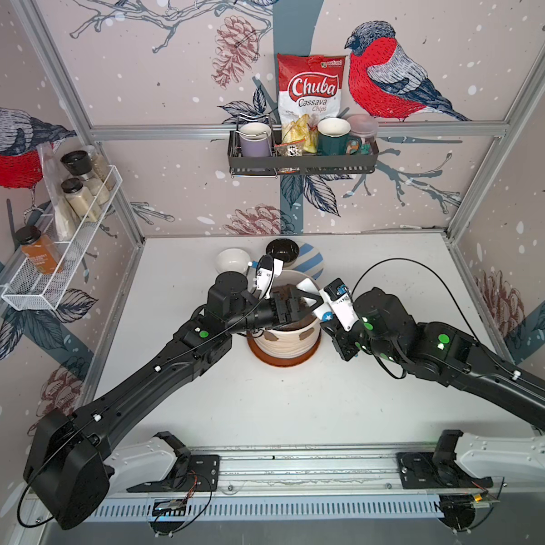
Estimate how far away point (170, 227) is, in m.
1.250
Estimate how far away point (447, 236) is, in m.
1.264
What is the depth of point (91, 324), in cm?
98.3
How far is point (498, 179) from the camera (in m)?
1.029
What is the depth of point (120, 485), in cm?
51.7
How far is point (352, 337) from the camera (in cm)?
60.4
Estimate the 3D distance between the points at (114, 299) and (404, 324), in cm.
96.8
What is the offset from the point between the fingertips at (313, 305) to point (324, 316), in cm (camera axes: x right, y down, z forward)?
2.2, 2.3, -0.3
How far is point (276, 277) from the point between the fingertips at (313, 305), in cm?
9.8
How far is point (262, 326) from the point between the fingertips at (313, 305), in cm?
12.5
